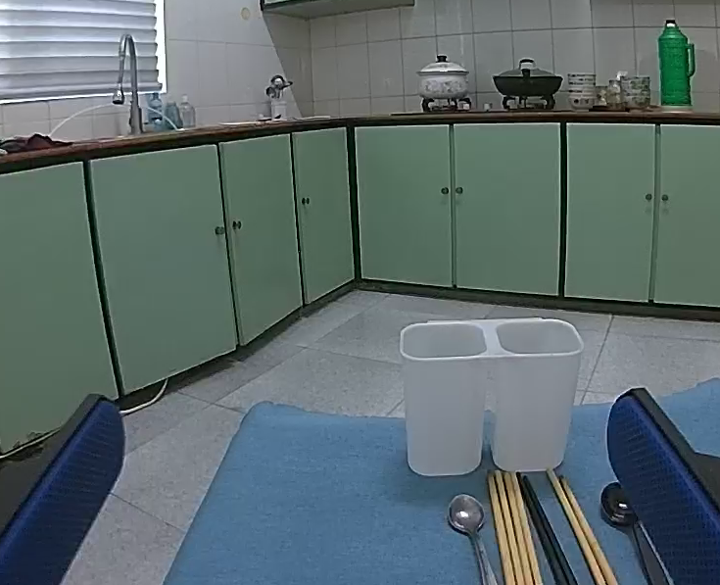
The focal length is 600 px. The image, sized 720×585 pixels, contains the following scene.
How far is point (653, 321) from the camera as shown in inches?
83.64

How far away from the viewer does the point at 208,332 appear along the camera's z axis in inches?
75.85

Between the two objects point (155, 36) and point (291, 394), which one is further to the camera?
point (155, 36)

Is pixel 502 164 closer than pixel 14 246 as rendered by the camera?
No

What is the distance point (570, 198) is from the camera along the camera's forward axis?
7.212 ft

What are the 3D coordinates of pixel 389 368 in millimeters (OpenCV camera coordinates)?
(96, 252, 1962)

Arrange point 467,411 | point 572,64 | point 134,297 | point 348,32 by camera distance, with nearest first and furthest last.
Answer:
1. point 467,411
2. point 134,297
3. point 572,64
4. point 348,32

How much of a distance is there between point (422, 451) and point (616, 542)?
0.18m

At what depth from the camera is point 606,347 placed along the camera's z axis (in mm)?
1960

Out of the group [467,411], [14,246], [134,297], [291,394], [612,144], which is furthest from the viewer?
[612,144]

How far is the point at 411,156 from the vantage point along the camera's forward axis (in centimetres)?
249.1

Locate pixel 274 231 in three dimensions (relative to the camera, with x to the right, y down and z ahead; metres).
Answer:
(-0.314, -0.221, 2.190)

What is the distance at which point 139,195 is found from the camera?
64.04 inches

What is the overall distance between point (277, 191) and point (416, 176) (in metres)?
0.65

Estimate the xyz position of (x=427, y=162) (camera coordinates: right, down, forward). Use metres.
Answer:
(0.284, -0.544, 2.466)

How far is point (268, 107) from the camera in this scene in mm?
2890

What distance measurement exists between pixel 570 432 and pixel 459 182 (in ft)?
6.39

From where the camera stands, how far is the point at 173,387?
186.5 centimetres

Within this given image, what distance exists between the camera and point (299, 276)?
237.1 cm

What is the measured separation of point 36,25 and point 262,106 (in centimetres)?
130.4

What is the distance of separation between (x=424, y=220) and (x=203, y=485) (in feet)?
5.15

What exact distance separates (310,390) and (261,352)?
38.2 cm
